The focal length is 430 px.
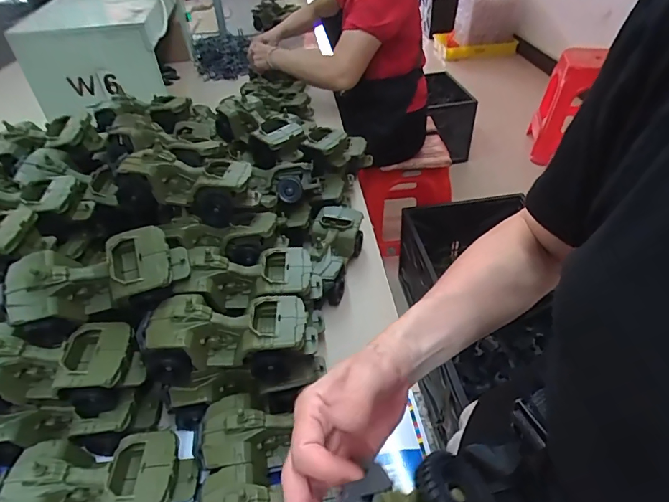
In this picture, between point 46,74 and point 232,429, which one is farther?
point 46,74

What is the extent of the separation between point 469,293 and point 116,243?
0.378 m

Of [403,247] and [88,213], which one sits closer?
[88,213]

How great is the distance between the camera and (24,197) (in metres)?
0.573

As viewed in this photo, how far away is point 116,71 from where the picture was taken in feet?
3.338

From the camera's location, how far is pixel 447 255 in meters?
1.583

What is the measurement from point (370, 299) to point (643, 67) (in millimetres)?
592

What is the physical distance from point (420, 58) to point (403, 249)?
61.6 cm

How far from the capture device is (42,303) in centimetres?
45.8

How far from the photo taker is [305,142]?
0.786 m

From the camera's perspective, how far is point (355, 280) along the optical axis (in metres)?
0.756

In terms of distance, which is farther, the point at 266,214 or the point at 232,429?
the point at 266,214

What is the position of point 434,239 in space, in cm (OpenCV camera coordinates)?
(35.2, -3.9, 152.3)

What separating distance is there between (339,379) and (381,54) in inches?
40.21

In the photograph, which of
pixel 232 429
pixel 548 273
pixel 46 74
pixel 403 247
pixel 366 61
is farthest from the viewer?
pixel 403 247

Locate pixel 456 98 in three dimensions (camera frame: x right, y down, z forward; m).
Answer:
(0.564, -0.707, 2.009)

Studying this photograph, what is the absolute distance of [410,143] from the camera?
1348 millimetres

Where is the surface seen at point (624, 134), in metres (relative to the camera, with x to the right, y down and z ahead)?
(0.156, -0.063, 0.234)

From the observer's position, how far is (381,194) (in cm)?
144.9

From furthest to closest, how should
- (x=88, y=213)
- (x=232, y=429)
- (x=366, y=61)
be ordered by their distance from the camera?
(x=366, y=61), (x=88, y=213), (x=232, y=429)

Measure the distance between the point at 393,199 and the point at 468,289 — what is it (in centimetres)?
145.5

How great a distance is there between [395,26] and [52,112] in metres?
0.859

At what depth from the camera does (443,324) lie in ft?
1.113
